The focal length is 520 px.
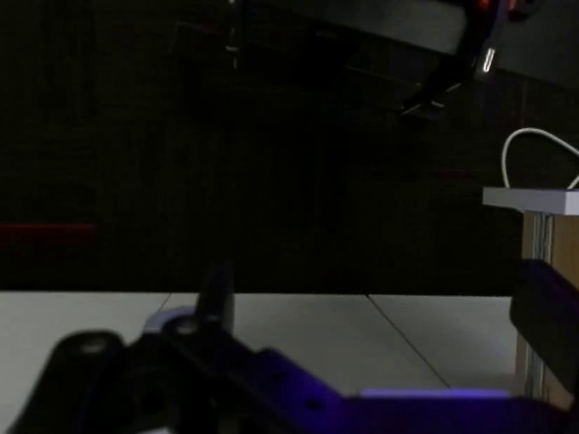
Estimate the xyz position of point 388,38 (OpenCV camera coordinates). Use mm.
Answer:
(80, -144, 422)

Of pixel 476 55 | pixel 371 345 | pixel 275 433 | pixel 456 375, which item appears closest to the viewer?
pixel 275 433

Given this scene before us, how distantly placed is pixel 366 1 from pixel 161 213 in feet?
2.538

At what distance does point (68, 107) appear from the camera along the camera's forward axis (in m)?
1.061

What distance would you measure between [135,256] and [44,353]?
1.500 ft

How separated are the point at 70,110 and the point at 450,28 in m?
0.866

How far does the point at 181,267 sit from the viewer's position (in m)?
1.104

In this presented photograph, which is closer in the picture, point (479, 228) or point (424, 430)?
point (424, 430)

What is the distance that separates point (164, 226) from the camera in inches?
43.13

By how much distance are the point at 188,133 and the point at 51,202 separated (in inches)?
12.61

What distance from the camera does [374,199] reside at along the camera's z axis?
1.137m

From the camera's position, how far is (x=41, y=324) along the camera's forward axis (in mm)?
753

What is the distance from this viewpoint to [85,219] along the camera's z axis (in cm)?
108.0

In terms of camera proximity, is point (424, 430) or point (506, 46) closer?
point (424, 430)

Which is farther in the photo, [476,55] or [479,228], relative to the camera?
[479,228]

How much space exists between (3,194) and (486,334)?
0.958 m

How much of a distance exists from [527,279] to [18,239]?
1118 mm

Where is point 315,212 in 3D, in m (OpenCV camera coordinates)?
(0.055, -0.011, 1.126)

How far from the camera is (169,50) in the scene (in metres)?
1.071

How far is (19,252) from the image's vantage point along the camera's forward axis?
1073 millimetres

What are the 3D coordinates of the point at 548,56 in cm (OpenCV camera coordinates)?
(21.5, -13.3, 43.9)

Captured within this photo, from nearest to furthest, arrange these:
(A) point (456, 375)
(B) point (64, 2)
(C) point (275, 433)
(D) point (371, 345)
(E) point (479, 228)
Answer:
1. (C) point (275, 433)
2. (A) point (456, 375)
3. (D) point (371, 345)
4. (B) point (64, 2)
5. (E) point (479, 228)

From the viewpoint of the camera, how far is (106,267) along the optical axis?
1091mm
